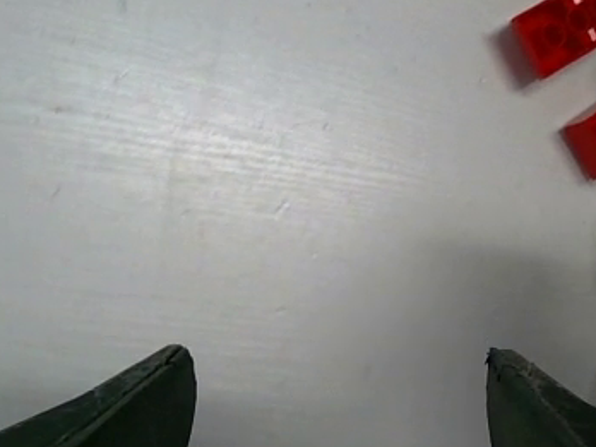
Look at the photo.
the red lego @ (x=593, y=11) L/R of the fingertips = right
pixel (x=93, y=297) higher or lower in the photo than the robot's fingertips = higher
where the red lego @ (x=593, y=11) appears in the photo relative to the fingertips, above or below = above
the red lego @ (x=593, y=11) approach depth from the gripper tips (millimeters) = 228
